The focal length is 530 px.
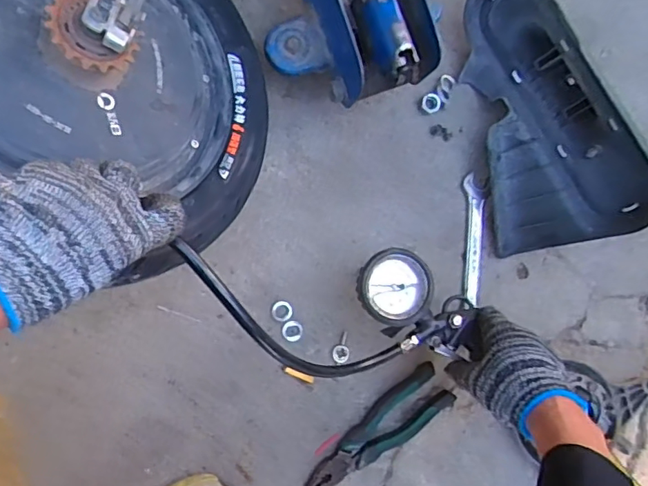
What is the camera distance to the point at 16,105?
14.07 inches

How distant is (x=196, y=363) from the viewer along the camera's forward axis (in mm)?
556

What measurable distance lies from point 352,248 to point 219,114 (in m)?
0.209

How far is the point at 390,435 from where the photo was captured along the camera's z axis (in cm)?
60.0

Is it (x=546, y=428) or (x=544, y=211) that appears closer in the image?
(x=546, y=428)

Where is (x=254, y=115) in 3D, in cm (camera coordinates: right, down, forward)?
(-6.5, -11.9, 49.0)

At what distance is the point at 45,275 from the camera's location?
295mm

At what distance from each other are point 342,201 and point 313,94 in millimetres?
120

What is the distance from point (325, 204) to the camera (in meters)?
0.585

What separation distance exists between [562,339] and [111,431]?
20.48 inches

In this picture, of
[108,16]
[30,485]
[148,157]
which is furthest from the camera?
[30,485]

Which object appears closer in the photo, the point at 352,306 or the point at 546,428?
the point at 546,428

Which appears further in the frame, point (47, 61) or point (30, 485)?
point (30, 485)

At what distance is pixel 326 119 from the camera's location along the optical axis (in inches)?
22.80

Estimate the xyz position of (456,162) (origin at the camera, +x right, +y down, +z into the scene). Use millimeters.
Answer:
(148, -91, 613)

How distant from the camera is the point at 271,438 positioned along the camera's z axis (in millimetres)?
576

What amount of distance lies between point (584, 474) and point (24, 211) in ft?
1.380

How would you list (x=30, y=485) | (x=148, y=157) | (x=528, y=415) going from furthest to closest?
(x=30, y=485)
(x=528, y=415)
(x=148, y=157)

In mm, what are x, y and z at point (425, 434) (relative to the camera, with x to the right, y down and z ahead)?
(116, 221, 620)

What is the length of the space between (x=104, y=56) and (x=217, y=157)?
0.412 feet

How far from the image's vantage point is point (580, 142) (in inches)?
22.89

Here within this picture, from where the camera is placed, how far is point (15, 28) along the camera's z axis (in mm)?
366

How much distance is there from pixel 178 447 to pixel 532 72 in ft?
1.806
